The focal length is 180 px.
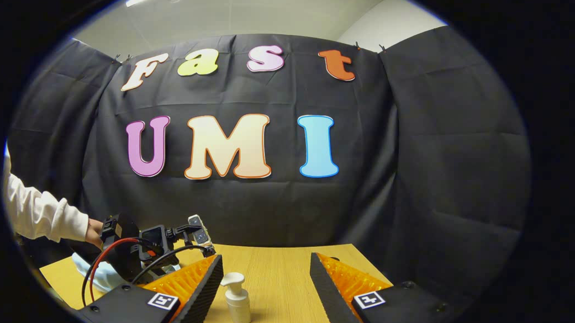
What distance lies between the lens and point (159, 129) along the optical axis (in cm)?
67.5

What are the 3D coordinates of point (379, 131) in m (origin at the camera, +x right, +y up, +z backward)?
(0.430, 0.170, -0.746)

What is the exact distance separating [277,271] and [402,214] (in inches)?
24.15

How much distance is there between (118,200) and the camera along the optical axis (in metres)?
0.59

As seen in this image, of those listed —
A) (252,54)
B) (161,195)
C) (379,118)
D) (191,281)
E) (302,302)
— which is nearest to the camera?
(191,281)

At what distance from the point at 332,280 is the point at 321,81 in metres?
0.91

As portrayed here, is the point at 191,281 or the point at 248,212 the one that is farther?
the point at 248,212

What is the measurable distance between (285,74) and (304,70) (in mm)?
102

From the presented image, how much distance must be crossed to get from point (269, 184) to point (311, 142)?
26.0 cm

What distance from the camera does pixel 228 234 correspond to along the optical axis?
657 mm

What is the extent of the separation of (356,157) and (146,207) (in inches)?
39.39

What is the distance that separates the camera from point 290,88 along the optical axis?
795 mm

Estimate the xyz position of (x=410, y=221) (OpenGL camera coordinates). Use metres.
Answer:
(0.554, -0.275, -0.604)

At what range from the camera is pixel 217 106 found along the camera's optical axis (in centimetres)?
76.7

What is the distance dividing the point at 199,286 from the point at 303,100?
2.695 feet

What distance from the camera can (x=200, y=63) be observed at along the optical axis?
0.84 meters

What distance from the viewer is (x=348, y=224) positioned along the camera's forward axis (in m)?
0.70

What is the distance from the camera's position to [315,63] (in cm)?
84.2

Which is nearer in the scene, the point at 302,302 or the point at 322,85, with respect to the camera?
the point at 302,302

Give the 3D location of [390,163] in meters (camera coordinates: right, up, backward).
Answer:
(0.478, 0.004, -0.722)

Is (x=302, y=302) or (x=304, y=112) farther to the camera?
(x=304, y=112)

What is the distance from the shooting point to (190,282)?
0.07 metres

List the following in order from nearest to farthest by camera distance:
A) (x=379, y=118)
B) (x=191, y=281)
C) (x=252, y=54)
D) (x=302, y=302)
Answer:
(x=191, y=281)
(x=302, y=302)
(x=379, y=118)
(x=252, y=54)
